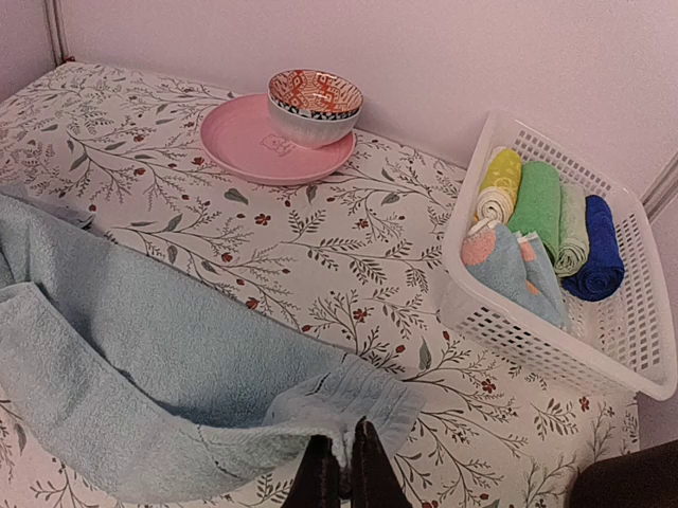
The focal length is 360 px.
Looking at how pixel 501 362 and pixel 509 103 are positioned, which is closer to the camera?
pixel 501 362

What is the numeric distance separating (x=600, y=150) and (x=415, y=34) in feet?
1.05

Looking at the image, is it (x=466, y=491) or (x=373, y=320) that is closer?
(x=466, y=491)

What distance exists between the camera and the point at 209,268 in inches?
12.62

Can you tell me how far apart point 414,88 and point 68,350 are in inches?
19.92

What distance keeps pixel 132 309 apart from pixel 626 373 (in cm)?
40.4

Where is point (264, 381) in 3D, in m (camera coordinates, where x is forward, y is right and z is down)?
(0.262, -0.059, 0.100)

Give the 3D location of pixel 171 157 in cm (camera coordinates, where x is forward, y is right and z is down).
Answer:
(40.6, -21.2, -11.8)

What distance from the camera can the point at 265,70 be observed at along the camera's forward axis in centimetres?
50.8

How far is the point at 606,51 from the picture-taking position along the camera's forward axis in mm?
331

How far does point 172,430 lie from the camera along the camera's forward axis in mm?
213

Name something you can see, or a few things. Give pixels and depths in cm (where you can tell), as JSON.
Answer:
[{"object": "pale blue towel", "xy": [159, 360], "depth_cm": 25.1}, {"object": "pink plate", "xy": [249, 143], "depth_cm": 44.0}, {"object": "patterned bowl", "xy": [315, 106]}, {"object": "white basket", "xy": [636, 355], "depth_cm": 27.1}]

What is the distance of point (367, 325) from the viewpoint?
1.040ft

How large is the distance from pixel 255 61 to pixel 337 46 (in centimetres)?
13.8

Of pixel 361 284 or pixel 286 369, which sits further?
pixel 361 284

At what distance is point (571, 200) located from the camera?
0.40m

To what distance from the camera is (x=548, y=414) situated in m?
0.29

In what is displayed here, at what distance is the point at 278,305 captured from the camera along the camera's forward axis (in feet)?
1.02
